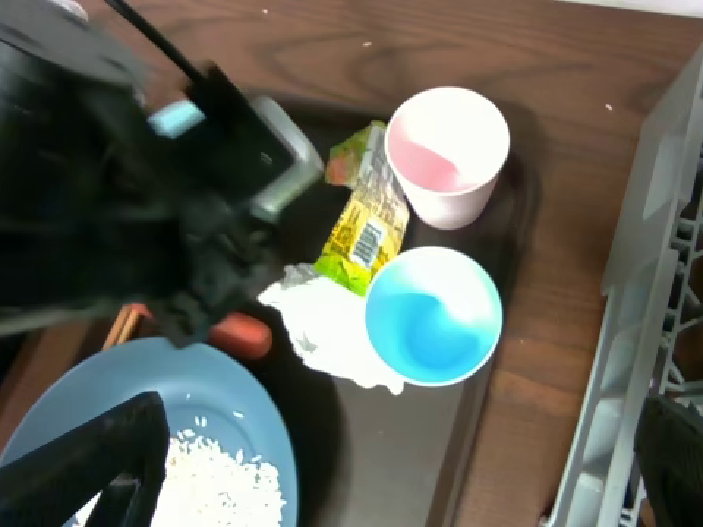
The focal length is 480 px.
* **Aim at the pink cup image vertical direction:** up
* **fingertip plane to the large blue dish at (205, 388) (inches):** 7.5
* **the pink cup offset from the fingertips along pointing direction (inches):** 10.2
